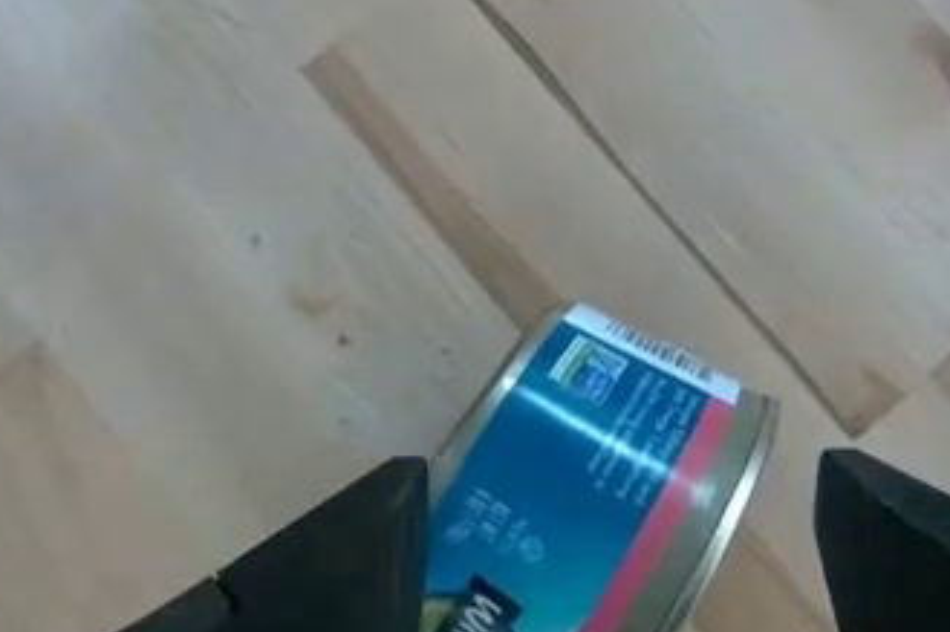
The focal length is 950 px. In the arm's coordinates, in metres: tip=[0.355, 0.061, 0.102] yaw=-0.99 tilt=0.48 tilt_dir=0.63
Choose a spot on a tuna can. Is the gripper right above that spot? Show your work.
Tuna can: at (599, 463)
Spot straight below the gripper: (628, 495)
Offset right in the image ≈ -0.004 m
Offset up in the image ≈ 0.005 m
Image right, in the arm's axes = (cos(yaw), sin(yaw)) = (cos(-0.99), sin(-0.99)) = (0.549, -0.836)
Image up, in the arm's axes = (-sin(yaw), cos(yaw)) = (0.836, 0.549)
Move = offset right × image right + offset up × image up = -0.004 × (0.549, -0.836) + 0.005 × (0.836, 0.549) = (0.002, 0.006) m
Target = tip + move = (0.355, 0.061) + (0.002, 0.006) = (0.357, 0.067) m
Distance to move = √(0.002² + 0.006²) = 0.006 m
Lined up (within 0.02 m)? 0.006 < 0.02, so yes
